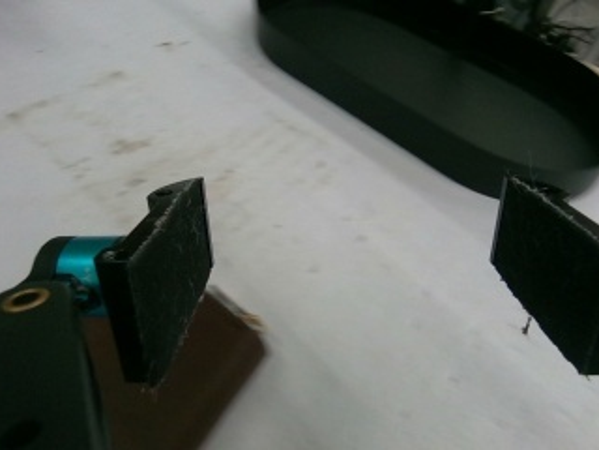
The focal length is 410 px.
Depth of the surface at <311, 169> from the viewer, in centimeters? approximately 24.3 cm
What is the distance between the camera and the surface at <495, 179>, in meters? approximately 0.230 m
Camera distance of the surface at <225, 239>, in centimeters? approximately 20.8 cm
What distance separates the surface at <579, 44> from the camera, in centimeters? approximately 162.4 cm
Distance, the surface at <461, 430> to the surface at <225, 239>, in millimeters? approximately 135 mm
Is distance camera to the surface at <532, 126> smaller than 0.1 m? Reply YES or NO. NO
